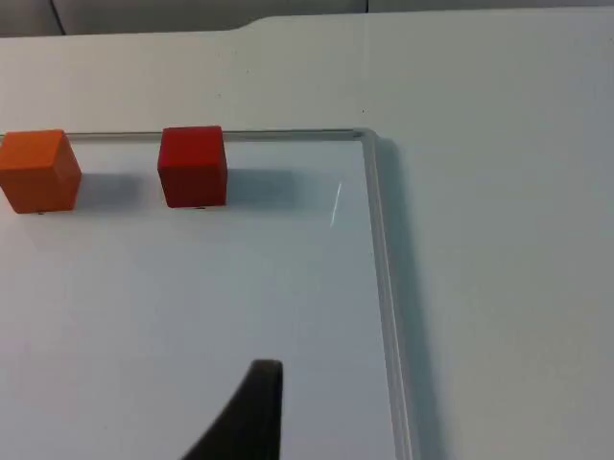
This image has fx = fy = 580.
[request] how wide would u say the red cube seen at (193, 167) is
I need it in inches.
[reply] 2.2 in
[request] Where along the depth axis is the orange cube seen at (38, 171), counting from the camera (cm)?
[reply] 47.4 cm
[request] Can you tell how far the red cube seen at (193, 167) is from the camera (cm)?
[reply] 47.5 cm
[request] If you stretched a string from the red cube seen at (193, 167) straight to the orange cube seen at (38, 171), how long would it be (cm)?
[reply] 12.3 cm
